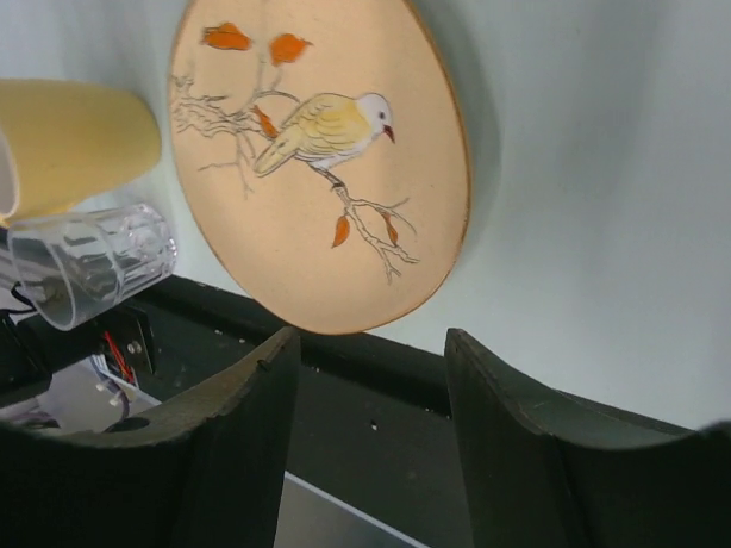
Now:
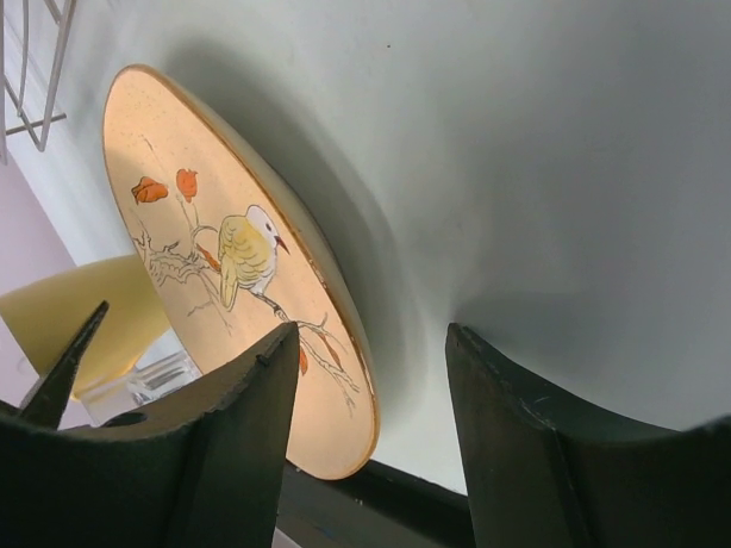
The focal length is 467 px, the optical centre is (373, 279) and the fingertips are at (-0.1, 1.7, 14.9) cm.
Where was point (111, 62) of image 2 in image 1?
out of view
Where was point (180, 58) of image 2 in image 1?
out of view
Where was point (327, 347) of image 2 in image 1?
[387, 226]
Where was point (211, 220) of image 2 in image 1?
[296, 90]
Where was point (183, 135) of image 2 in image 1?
[325, 7]
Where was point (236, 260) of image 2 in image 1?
[309, 133]
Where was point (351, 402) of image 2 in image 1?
[396, 272]
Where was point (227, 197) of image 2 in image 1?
[341, 77]
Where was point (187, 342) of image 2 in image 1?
[190, 194]
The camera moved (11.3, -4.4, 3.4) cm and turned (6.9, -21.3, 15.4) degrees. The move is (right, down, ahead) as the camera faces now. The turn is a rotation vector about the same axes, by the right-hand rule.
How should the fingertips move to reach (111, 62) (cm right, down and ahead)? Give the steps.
Same point in image 1: out of view, so can't triangulate
Estimated depth ≈ 27.1 cm
Right of the camera = (x − centre x) × depth ÷ focal length = (111 − 373) × 27.1 ÷ 467 = -15.2 cm
Down from the camera = (y − centre y) × depth ÷ focal length = (62 − 279) × 27.1 ÷ 467 = -12.6 cm
From the fingertips = (right, down, depth) − fingertips = (-15.2, -12.6, 27.1) − (-0.1, 1.7, 14.9) = (-15.1, -14.3, 12.2) cm
Between the fingers? no
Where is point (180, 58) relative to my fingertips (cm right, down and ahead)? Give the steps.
Same point in image 1: out of view, so can't triangulate
Estimated depth ≈ 20.8 cm
Right of the camera = (x − centre x) × depth ÷ focal length = (180 − 373) × 20.8 ÷ 467 = -8.6 cm
Down from the camera = (y − centre y) × depth ÷ focal length = (58 − 279) × 20.8 ÷ 467 = -9.8 cm
From the fingertips = (right, down, depth) − fingertips = (-8.6, -9.8, 20.8) − (-0.1, 1.7, 14.9) = (-8.5, -11.5, 5.9) cm
Between the fingers? no
